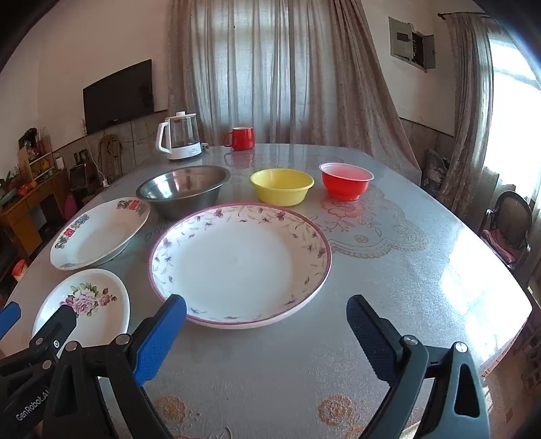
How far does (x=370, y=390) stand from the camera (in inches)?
4.56

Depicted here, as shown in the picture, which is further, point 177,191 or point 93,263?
point 177,191

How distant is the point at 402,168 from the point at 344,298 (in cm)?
199.8

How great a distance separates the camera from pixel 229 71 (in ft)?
4.539

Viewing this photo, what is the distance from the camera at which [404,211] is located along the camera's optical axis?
36.2 cm

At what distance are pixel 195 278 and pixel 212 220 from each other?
0.108 meters

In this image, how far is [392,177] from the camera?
539 mm

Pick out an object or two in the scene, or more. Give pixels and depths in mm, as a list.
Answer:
- table (406, 269): 227 mm
- purple-rimmed plate (240, 263): 236 mm

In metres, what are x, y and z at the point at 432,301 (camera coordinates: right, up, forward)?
(0.200, -0.077, 0.180)

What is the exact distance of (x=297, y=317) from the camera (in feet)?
0.594

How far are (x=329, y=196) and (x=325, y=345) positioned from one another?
0.312 meters

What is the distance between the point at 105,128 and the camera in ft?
5.115

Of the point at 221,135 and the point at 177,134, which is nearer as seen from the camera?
the point at 177,134

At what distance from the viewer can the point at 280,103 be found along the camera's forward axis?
1589 mm

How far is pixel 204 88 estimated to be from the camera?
4.820ft

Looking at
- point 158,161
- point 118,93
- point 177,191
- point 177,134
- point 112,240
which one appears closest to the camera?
point 112,240

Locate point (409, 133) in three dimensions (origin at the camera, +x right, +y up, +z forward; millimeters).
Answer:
(1723, 1236, 1826)

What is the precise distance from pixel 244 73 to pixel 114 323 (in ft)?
6.445
